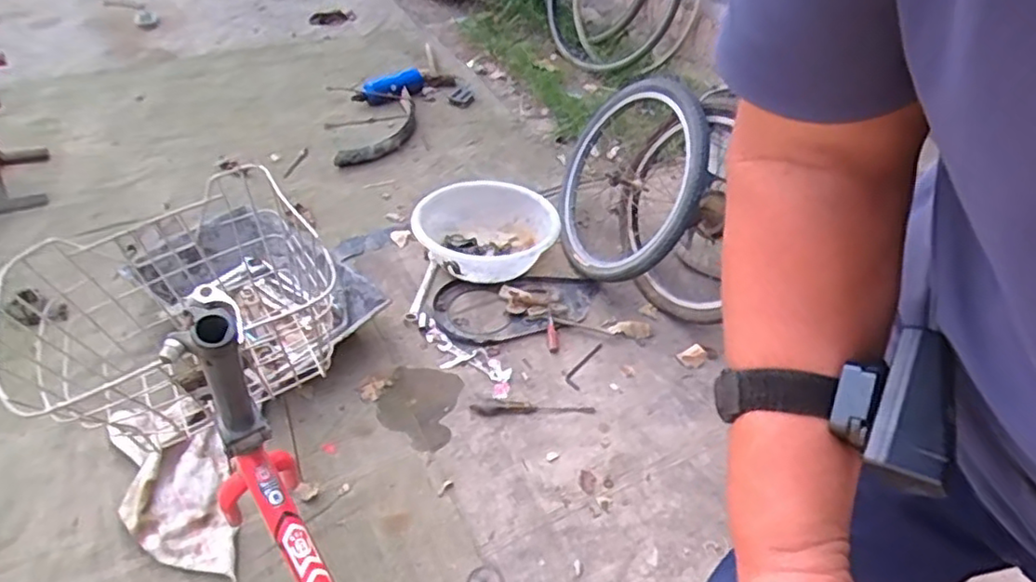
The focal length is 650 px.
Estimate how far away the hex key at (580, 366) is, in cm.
140.1
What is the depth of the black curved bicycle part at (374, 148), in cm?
187.9
